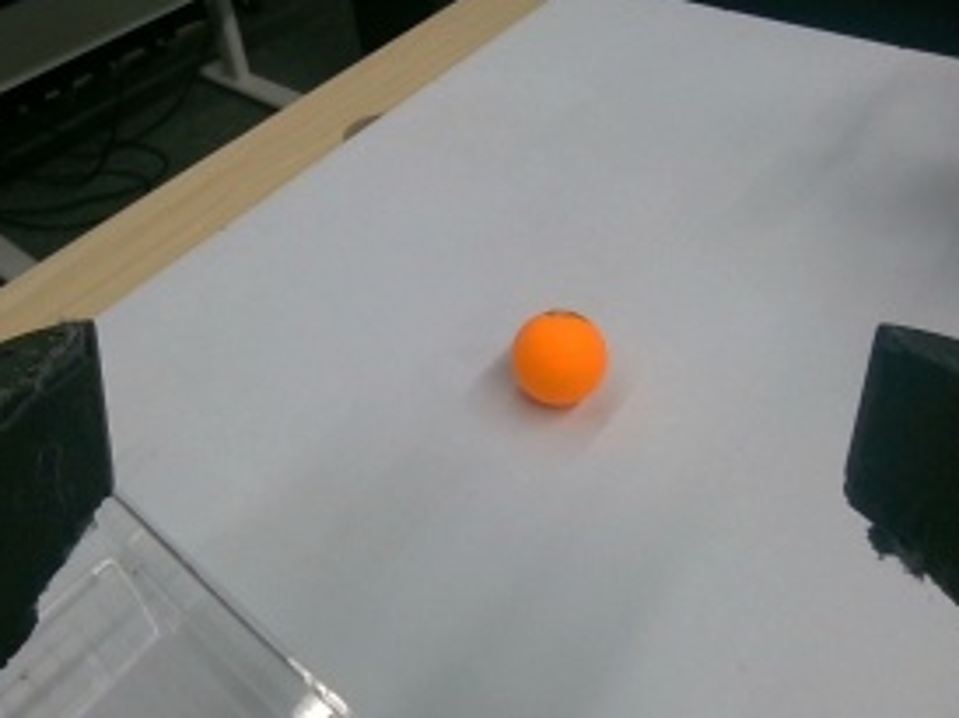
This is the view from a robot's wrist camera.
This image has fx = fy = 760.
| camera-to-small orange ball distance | 0.311 meters |
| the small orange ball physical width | 0.040 meters |
